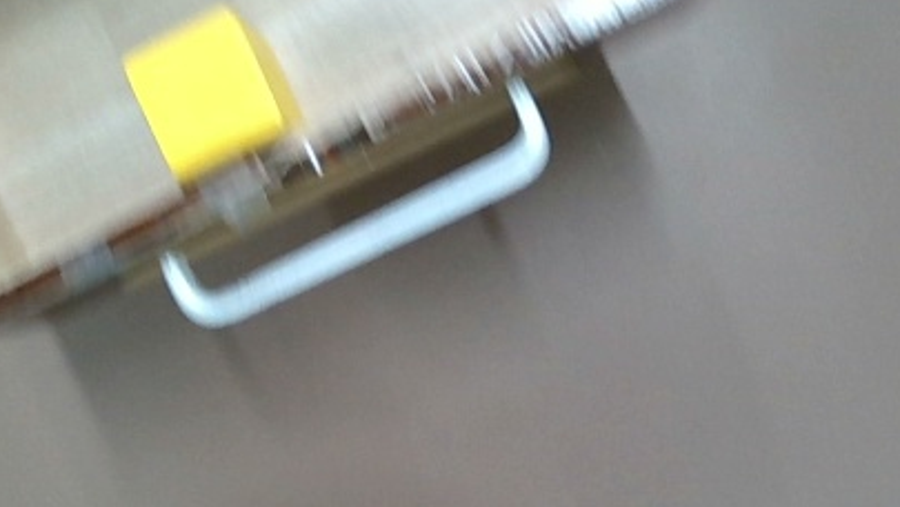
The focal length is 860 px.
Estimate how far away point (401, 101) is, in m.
0.306
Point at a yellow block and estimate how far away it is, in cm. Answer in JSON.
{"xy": [203, 85], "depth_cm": 32.5}
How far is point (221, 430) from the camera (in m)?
0.501
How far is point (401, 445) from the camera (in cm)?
49.3
